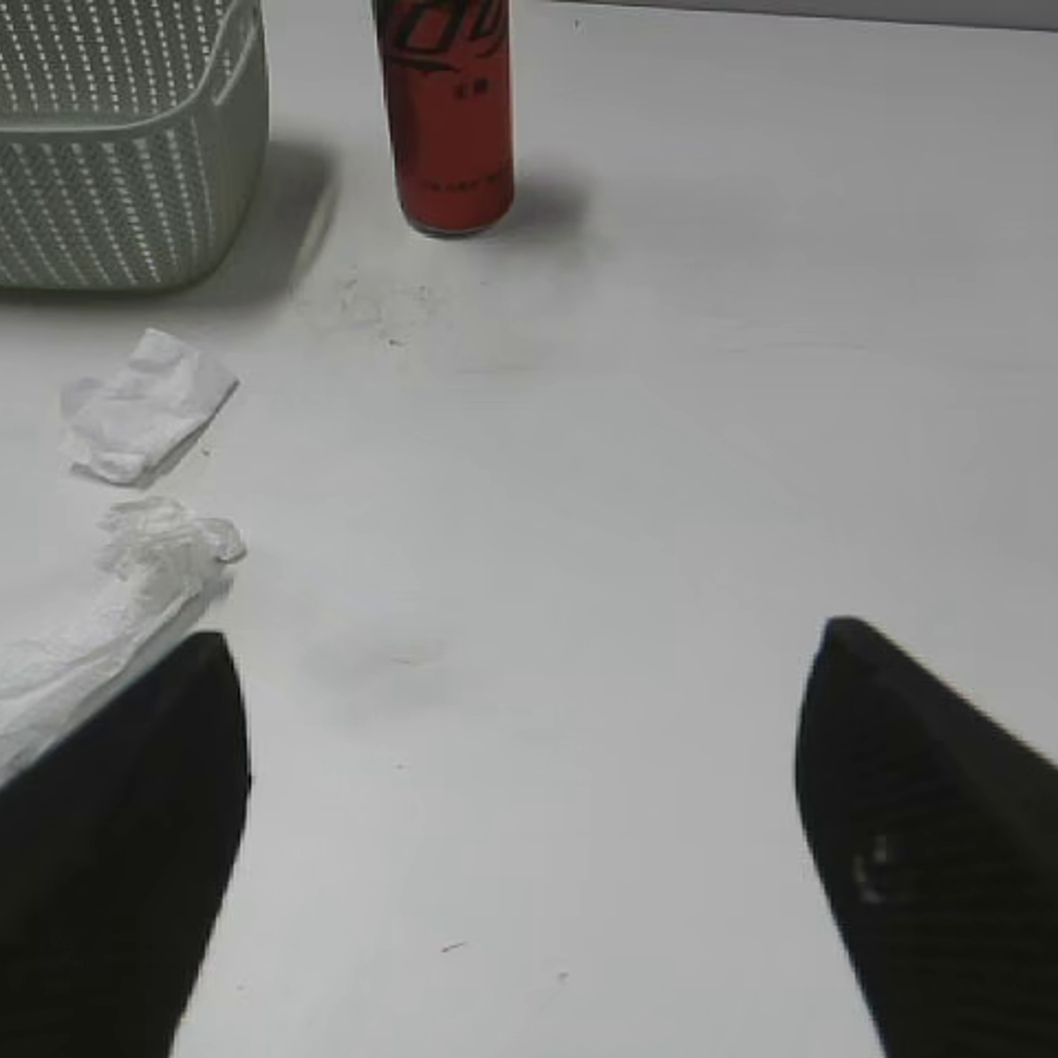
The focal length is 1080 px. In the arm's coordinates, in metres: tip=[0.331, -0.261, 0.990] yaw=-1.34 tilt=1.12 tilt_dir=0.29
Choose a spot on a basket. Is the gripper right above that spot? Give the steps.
Basket: at (49, 144)
Where the gripper would land: below the image
Gap right in the image ≈ -0.185 m
Gap up in the image ≈ 0.302 m
Image right, in the arm's axes = (cos(yaw), sin(yaw)) = (cos(-1.34), sin(-1.34)) = (0.229, -0.973)
Image up, in the arm's axes = (-sin(yaw), cos(yaw)) = (0.973, 0.229)
Move = gap right · image right + gap up · image up = -0.185 · (0.229, -0.973) + 0.302 · (0.973, 0.229) = (0.251, 0.249) m
New position = tip + move = (0.331, -0.261) + (0.251, 0.249) = (0.582, -0.012) m
Length of the move = √(0.251² + 0.249²) = 0.354 m
Lined up (within 0.02 m)? 0.354 ≥ 0.02, so no
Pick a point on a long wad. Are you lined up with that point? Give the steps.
Long wad: at (82, 640)
Where the gripper would land: below the image
Gap right in the image ≈ -0.160 m
Gap up in the image ≈ 0.130 m
Image right, in the arm's axes = (cos(yaw), sin(yaw)) = (cos(-1.34), sin(-1.34)) = (0.229, -0.973)
Image up, in the arm's axes = (-sin(yaw), cos(yaw)) = (0.973, 0.229)
Move = gap right · image right + gap up · image up = -0.160 · (0.229, -0.973) + 0.130 · (0.973, 0.229) = (0.090, 0.185) m
New position = tip + move = (0.331, -0.261) + (0.090, 0.185) = (0.421, -0.076) m
Length of the move = √(0.090² + 0.185²) = 0.206 m
Lined up (within 0.02 m)? 0.206 ≥ 0.02, so no
